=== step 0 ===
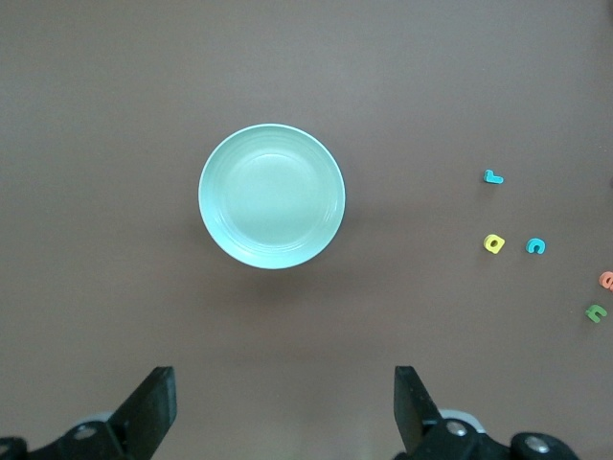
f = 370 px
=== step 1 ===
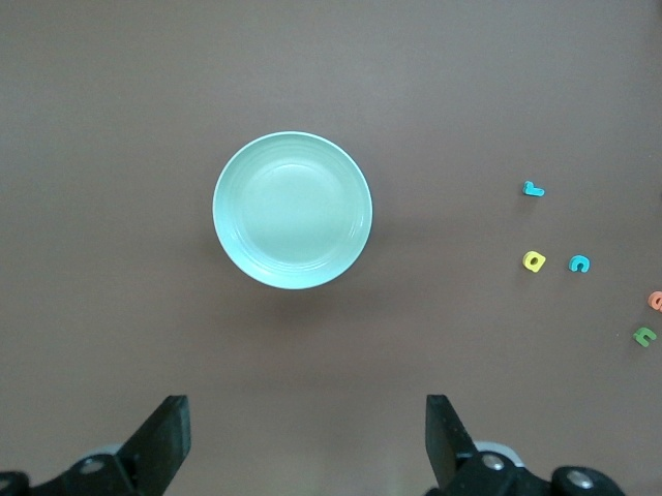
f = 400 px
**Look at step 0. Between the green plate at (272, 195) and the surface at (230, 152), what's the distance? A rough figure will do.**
A string stretched from the green plate at (272, 195) to the surface at (230, 152) would measure 8 cm.

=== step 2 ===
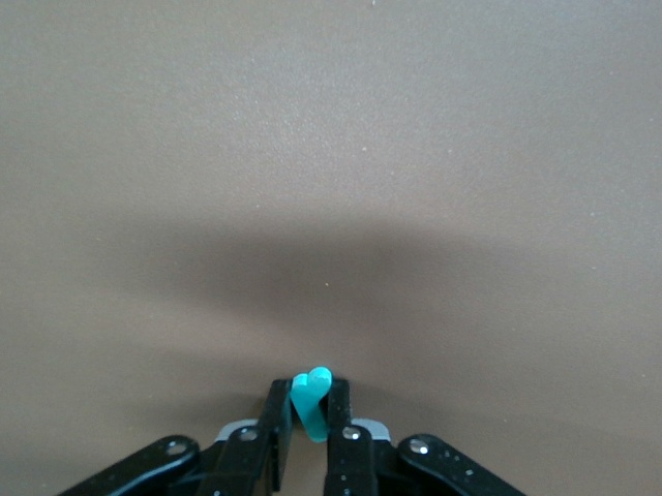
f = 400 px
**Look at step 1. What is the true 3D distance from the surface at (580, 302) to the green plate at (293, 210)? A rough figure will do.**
The surface at (580, 302) and the green plate at (293, 210) sit about 42 cm from each other.

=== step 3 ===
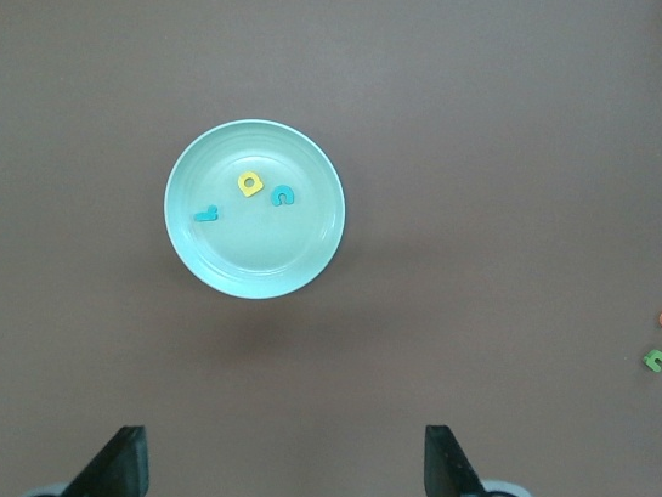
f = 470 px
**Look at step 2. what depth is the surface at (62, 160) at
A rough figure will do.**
The camera is separated from the surface at (62, 160) by 14 cm.

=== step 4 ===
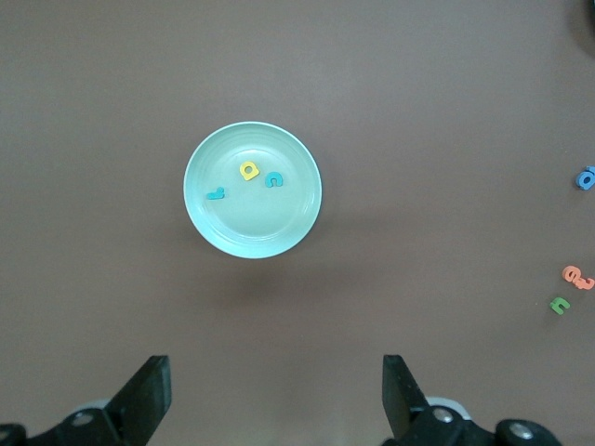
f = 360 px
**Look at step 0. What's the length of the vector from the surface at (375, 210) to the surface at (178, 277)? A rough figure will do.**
A string stretched from the surface at (375, 210) to the surface at (178, 277) would measure 31 cm.

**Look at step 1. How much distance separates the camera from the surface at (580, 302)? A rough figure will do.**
The surface at (580, 302) sits 56 cm from the camera.

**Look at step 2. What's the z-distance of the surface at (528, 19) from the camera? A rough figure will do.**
The surface at (528, 19) has a depth from the camera of 14 cm.

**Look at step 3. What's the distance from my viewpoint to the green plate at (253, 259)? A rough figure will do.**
The green plate at (253, 259) lies at roughly 55 cm from the camera.

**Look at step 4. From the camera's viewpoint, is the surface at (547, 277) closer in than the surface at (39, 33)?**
No.

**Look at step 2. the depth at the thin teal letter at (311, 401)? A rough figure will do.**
Along the camera's viewing axis, the thin teal letter at (311, 401) is 15 cm out.

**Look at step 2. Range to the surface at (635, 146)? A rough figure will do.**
The range from the camera to the surface at (635, 146) is 14 cm.

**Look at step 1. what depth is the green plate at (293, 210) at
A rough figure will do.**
The distance from the camera to the green plate at (293, 210) is 52 cm.

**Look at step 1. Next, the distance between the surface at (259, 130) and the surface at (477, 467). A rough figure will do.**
The straight-line distance between the surface at (259, 130) and the surface at (477, 467) is 47 cm.

